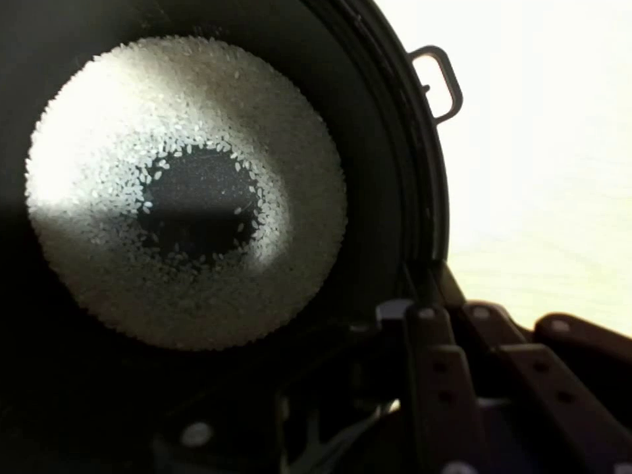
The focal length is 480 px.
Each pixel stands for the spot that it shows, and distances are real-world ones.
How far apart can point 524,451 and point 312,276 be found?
203 mm

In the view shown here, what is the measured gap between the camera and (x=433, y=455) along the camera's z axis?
0.07 meters

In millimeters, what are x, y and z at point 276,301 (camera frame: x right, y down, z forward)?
(-23, 38, 285)

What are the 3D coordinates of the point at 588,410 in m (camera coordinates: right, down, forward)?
(0.047, 0.030, 0.083)

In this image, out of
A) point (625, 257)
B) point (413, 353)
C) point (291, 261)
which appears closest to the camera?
point (413, 353)

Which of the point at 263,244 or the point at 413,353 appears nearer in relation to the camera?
the point at 413,353

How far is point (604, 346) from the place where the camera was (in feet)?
0.36

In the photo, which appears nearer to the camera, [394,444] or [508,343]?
[394,444]

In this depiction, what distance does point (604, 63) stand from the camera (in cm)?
38.0

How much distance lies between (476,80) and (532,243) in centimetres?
14.2

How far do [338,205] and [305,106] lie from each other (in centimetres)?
5.7

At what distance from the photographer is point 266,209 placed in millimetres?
278

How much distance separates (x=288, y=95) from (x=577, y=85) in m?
0.26

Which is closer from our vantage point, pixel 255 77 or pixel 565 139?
pixel 255 77

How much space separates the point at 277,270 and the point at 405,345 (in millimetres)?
181

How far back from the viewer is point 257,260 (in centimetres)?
28.3

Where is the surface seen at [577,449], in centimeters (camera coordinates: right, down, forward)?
(4.0, 3.3, 7.3)

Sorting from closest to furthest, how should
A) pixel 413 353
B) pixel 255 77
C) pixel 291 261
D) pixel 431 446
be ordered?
pixel 431 446 → pixel 413 353 → pixel 255 77 → pixel 291 261

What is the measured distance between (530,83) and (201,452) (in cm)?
38.8

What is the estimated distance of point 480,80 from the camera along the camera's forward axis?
14.88 inches

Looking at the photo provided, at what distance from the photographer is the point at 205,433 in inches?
3.39

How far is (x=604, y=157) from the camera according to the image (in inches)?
15.40

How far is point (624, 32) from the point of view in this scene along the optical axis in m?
0.38
